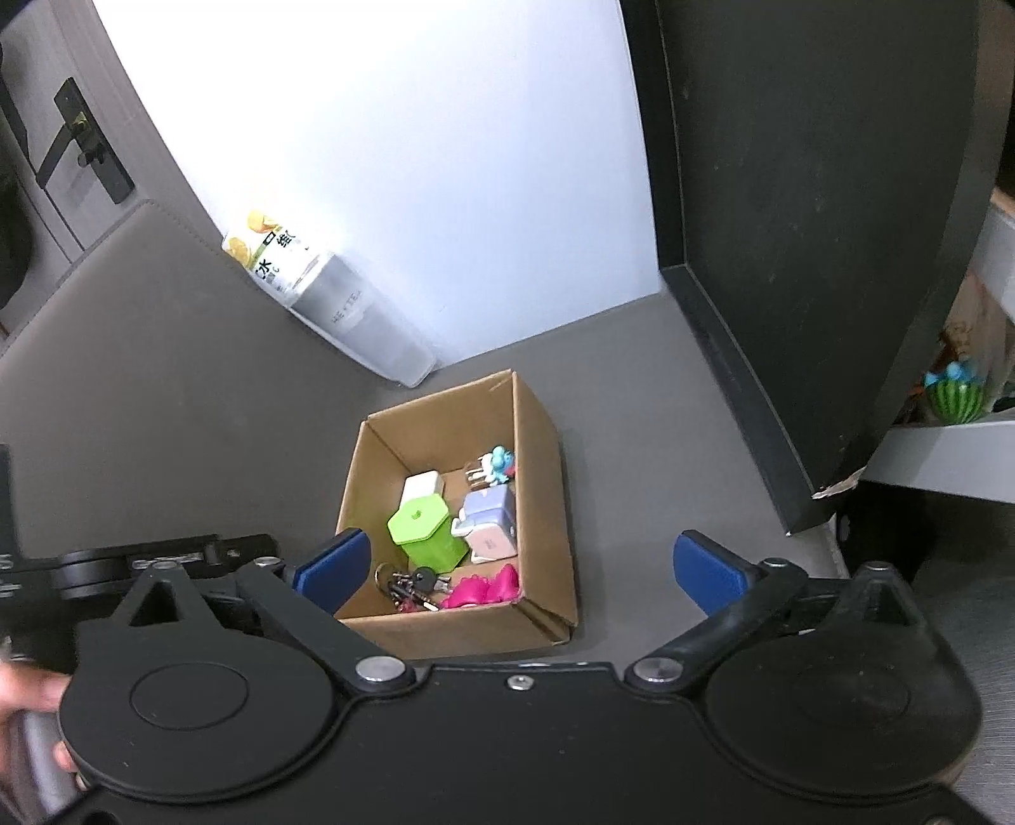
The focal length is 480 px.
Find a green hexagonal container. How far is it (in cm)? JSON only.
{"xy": [420, 525], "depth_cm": 38.1}
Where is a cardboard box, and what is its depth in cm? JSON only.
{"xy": [445, 431], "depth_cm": 43.1}
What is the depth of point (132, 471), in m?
0.286
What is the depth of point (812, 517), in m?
0.302
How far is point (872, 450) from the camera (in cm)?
22.9
